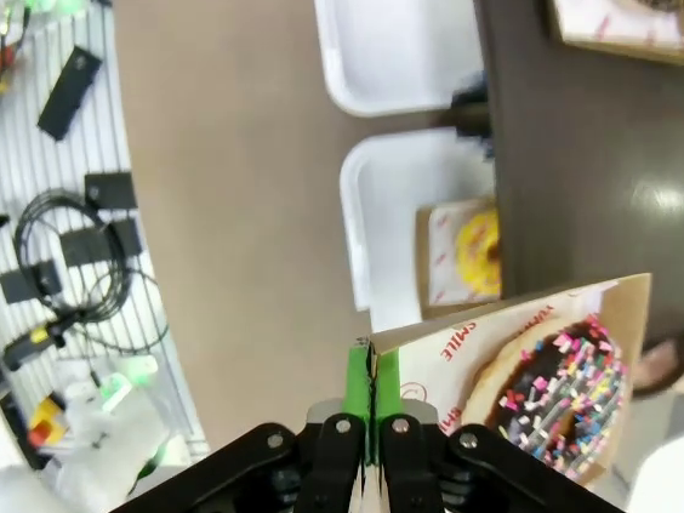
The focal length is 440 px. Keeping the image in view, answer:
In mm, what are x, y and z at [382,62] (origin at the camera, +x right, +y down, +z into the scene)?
(42, -205, 433)

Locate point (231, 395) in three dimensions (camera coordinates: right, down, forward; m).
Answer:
(-0.148, 0.185, 0.552)

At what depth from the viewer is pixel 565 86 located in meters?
0.25

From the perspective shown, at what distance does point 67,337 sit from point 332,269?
528mm

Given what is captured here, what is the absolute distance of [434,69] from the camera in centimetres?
43.5

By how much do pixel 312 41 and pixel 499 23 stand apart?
0.25 metres

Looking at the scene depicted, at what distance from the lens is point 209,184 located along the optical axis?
1.570 ft

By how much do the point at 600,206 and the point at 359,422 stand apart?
25.1cm

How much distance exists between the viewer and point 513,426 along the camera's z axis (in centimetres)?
15.5

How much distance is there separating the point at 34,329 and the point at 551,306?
0.81 meters

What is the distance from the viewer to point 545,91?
246 mm

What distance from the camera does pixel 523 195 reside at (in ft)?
0.85

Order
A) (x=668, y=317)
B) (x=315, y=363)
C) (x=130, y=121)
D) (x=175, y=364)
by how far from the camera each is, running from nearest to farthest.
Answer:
(x=668, y=317) < (x=130, y=121) < (x=315, y=363) < (x=175, y=364)

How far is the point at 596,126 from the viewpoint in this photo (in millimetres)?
253

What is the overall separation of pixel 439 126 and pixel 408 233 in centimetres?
12.3

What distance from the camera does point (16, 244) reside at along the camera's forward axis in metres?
0.60

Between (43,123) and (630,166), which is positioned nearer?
(630,166)

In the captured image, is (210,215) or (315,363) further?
(315,363)

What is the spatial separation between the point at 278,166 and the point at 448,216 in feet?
0.64

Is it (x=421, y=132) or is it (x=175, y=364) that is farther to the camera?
(x=175, y=364)

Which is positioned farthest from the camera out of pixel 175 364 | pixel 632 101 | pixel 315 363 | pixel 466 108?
pixel 175 364

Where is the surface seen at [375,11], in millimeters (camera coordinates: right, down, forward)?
(34, -261, 418)

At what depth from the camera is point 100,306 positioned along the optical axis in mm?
666
